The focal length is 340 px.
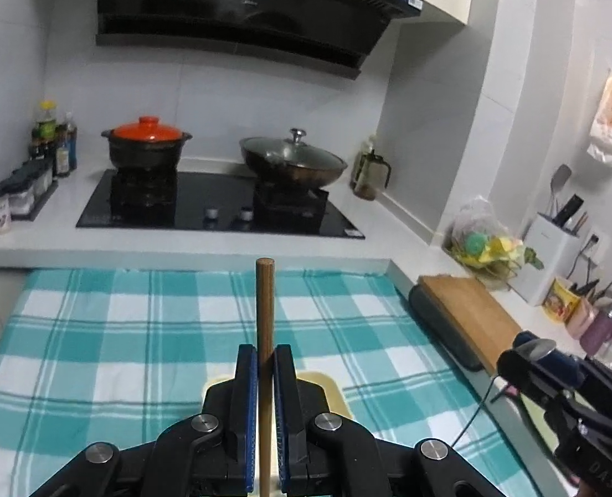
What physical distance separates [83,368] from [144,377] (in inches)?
3.93

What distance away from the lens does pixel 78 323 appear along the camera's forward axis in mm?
487

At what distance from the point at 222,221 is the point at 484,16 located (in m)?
0.99

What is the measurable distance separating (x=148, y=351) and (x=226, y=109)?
884 mm

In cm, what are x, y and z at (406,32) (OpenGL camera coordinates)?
(41.1, 82.8, -109.3)

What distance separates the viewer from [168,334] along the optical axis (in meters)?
0.53

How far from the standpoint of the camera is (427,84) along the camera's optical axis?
1.03 meters

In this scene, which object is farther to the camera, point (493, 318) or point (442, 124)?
point (442, 124)

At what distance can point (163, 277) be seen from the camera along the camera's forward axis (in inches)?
25.92

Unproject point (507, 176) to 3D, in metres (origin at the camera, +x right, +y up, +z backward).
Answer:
(0.655, 0.237, -0.953)

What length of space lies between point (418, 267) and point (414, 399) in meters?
0.41

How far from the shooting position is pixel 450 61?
91.4 centimetres

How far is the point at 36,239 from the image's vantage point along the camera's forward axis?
56.2cm

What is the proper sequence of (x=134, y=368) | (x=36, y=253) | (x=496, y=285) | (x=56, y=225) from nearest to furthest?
(x=134, y=368)
(x=36, y=253)
(x=56, y=225)
(x=496, y=285)

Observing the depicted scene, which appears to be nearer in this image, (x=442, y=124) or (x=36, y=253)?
(x=36, y=253)

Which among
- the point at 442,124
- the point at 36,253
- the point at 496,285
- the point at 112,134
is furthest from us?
the point at 442,124

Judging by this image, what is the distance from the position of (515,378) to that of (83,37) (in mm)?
1274

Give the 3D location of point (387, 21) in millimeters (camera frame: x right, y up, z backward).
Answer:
(282, 719, -897)

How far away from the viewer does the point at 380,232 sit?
3.358ft

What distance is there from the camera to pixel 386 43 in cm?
114.3

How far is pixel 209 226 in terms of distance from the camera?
785 millimetres

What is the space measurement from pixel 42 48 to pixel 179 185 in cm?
67.2
